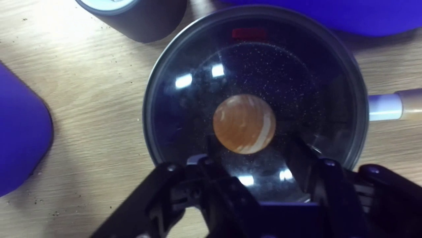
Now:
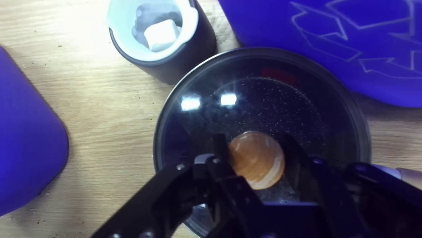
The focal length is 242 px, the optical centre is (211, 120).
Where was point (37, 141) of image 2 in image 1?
[15, 116]
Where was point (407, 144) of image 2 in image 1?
[394, 68]
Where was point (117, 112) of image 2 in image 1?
[95, 80]
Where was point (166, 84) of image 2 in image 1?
[141, 43]
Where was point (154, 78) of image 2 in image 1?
[127, 39]
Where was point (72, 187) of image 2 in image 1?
[63, 163]
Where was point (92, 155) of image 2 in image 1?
[77, 128]
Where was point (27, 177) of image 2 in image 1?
[11, 153]
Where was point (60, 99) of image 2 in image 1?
[35, 75]
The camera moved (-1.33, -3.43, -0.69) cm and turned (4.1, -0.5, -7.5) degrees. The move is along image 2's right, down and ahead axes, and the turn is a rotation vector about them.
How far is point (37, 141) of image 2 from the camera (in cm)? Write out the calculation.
Match in image 1: (15, 116)
Lens distortion: small
Without the rotation = (15, 116) rotated by (-4.1, 0.5, 7.5) degrees = (20, 108)
Shift in y = 108 - 141 = -33 px
Pixels from centre = 108 - 120 = -12 px
Depth = (focal length × move down - pixels from centre × move ahead) / shift = (242 × (-3.43) - (-12) × (-0.69)) / (-33) = (-830.06 - 8.28) / (-33) = -838.34 / (-33) = 25.4 cm
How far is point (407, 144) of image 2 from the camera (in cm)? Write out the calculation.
Match in image 1: (394, 68)
Lens distortion: small
Without the rotation = (394, 68) rotated by (-4.1, 0.5, 7.5) degrees = (400, 110)
Shift in y = 110 - 144 = -34 px
Pixels from centre = 110 - 120 = -10 px
Depth = (focal length × move down - pixels from centre × move ahead) / shift = (242 × (-3.43) - (-10) × (-0.69)) / (-34) = (-830.06 - 6.9) / (-34) = -836.96 / (-34) = 24.6 cm
